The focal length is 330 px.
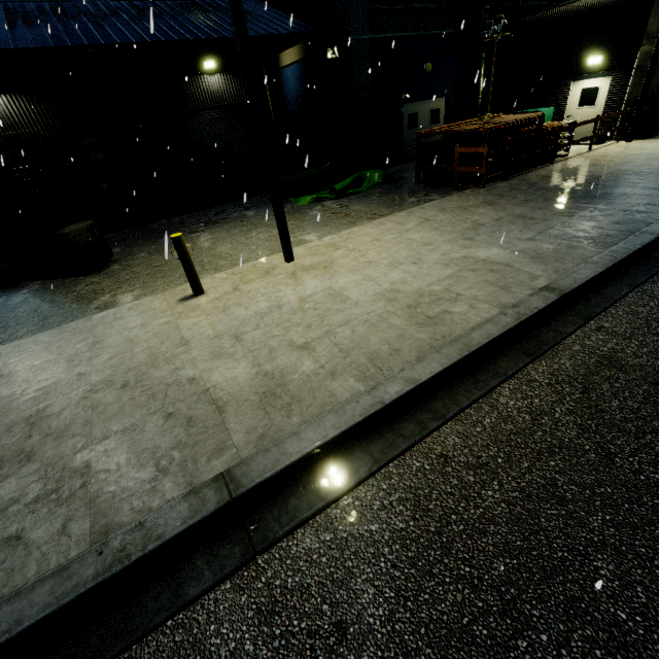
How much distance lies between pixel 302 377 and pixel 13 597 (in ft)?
9.50

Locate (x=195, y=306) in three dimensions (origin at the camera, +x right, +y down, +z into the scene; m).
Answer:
(-2.48, -0.43, 6.09)

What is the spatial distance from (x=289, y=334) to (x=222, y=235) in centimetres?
693

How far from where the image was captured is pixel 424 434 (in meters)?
3.36

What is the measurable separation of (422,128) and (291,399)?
1847cm

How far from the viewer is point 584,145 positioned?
14625mm

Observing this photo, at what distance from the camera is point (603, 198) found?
800cm

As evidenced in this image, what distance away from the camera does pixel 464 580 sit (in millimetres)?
2361

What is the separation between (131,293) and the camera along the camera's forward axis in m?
7.40

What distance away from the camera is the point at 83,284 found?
834 cm

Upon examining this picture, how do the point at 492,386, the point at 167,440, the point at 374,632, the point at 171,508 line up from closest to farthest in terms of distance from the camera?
1. the point at 374,632
2. the point at 171,508
3. the point at 167,440
4. the point at 492,386

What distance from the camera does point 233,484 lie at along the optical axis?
9.58 ft

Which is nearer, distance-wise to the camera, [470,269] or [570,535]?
[570,535]

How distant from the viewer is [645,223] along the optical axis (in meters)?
6.41

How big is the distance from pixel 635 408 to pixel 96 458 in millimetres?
5544

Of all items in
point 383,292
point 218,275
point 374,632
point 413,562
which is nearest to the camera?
point 374,632

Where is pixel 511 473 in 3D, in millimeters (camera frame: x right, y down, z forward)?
(1634, 1292, 2963)

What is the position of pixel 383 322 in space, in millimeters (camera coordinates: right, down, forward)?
(784, -97, 4781)

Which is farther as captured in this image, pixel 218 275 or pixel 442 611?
pixel 218 275

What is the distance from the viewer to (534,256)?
5879mm

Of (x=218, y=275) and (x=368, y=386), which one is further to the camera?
(x=218, y=275)

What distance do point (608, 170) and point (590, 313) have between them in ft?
28.4

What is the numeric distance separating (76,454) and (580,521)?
4.73 metres
